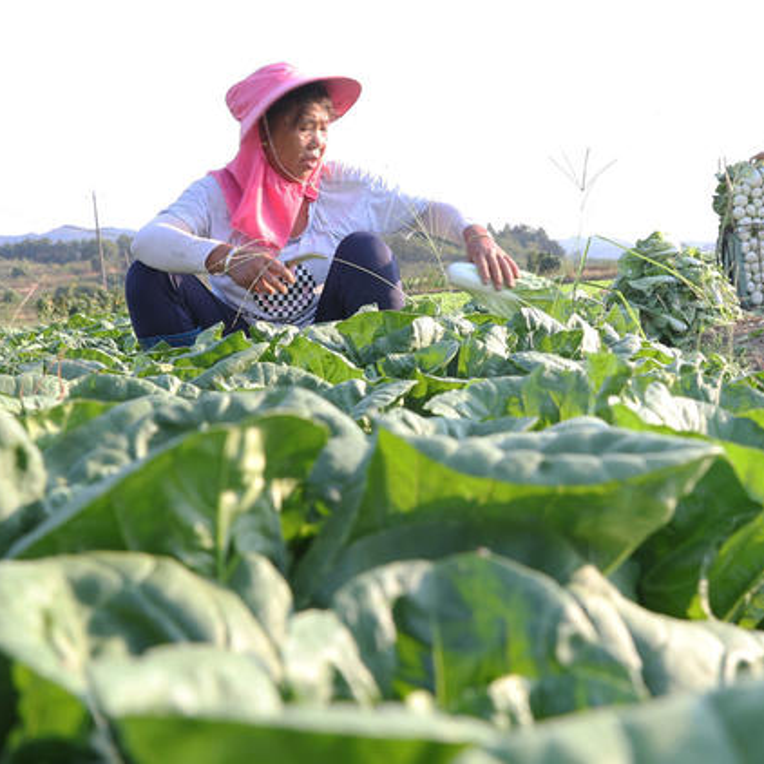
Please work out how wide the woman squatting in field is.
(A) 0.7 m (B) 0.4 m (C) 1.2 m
A

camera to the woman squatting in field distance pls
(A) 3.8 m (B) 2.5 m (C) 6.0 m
B

